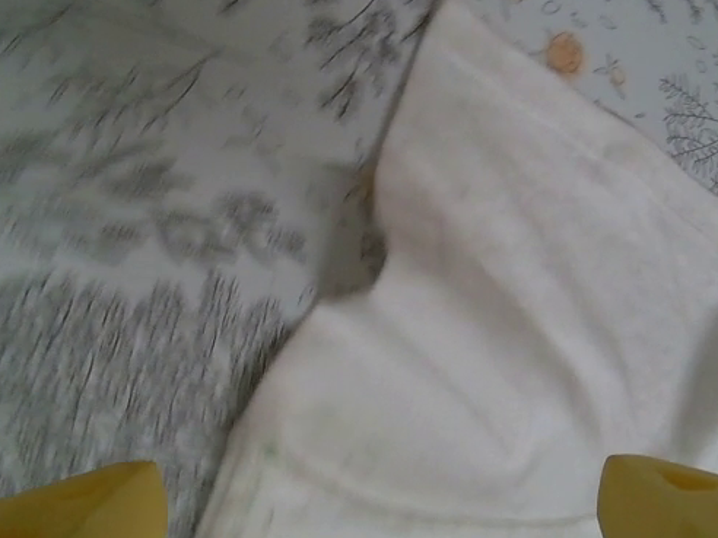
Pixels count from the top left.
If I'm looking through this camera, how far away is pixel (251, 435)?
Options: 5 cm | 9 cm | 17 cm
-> 17 cm
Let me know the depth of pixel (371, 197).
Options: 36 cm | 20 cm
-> 20 cm
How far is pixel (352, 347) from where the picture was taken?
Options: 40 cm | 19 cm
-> 19 cm
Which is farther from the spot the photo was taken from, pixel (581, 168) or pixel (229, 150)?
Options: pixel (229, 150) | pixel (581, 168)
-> pixel (581, 168)
